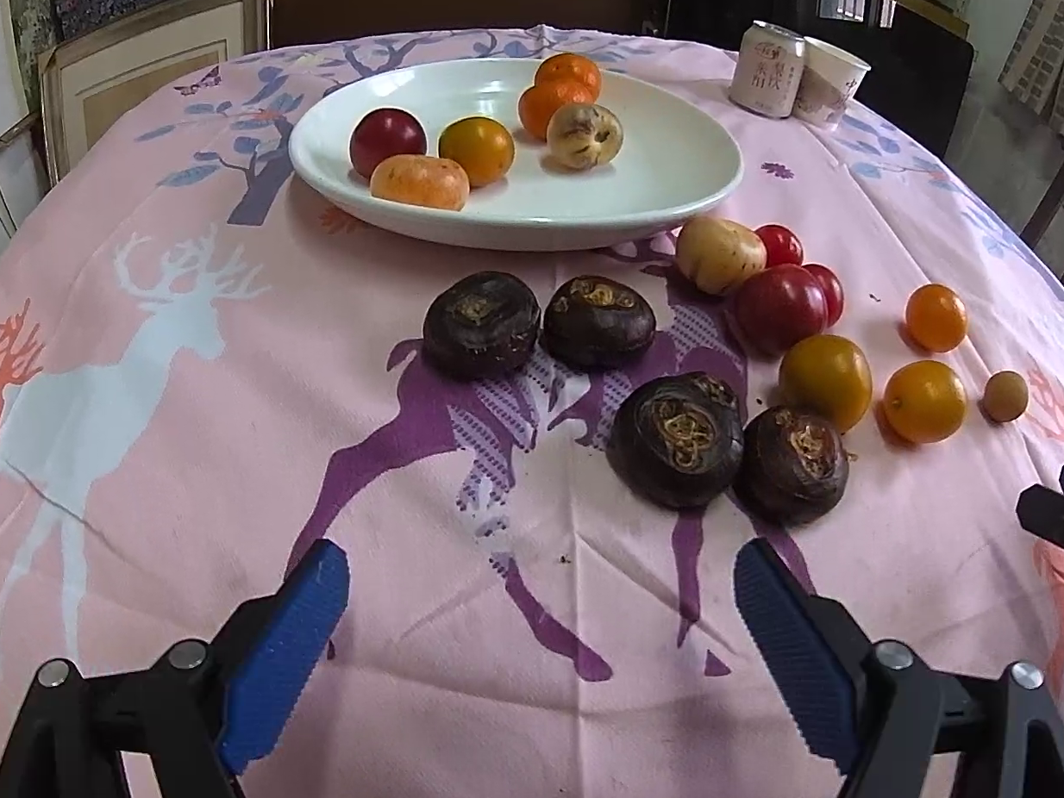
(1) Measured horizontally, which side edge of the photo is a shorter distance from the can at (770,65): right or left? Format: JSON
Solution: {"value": "right"}
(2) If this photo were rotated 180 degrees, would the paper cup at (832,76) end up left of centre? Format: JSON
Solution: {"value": "yes"}
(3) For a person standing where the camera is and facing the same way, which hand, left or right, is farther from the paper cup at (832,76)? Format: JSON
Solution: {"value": "left"}
